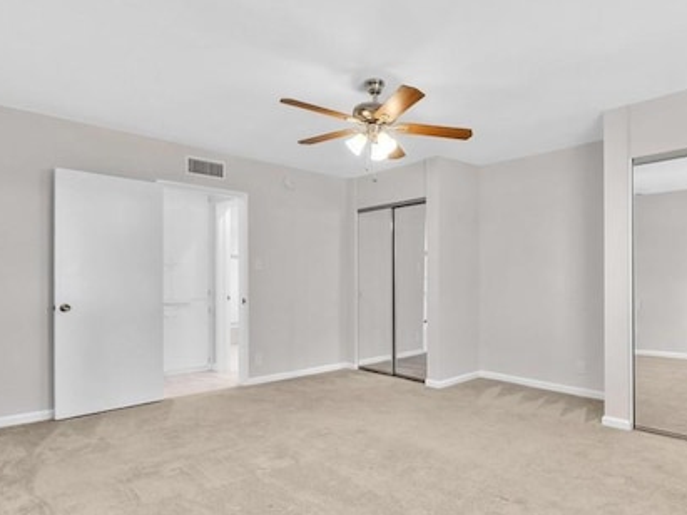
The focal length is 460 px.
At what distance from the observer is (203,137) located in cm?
486

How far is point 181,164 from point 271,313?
74.5 inches

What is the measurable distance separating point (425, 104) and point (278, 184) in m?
2.58

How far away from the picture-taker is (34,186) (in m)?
4.32

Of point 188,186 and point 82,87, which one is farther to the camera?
point 188,186

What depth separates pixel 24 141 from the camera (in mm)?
4294

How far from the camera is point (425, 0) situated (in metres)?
2.35

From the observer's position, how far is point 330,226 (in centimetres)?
625

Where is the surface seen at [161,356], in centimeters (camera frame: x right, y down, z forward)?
(-177, 101, 481)

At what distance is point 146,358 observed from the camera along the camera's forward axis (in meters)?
4.69

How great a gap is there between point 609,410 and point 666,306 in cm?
96

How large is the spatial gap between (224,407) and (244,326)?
3.74 ft

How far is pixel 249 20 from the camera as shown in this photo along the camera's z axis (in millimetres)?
2666

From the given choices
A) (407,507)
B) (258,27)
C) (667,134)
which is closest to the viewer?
(407,507)

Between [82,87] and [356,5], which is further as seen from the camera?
[82,87]

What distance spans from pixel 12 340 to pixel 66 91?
2.04 meters

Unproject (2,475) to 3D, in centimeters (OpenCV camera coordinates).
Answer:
(-204, 134, 302)

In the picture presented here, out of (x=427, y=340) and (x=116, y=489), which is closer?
(x=116, y=489)

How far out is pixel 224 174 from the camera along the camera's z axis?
5379 mm

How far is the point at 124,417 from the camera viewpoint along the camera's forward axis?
423 centimetres

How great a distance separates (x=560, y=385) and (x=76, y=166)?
16.9 feet

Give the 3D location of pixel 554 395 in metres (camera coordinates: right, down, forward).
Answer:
(2.20, 1.44, 4.45)

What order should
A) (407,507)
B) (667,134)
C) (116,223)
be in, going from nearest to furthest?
1. (407,507)
2. (667,134)
3. (116,223)
